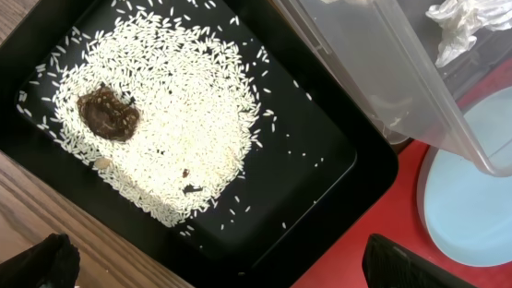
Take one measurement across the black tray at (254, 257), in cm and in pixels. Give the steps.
Actual span ≈ 18.9 cm
Opposite edges: (103, 221), (281, 16)
Span in the image = √((281 - 103)² + (221 - 16)²) = 271 px
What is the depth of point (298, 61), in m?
0.224
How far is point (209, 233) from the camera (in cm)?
26.8
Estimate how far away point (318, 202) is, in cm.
27.8
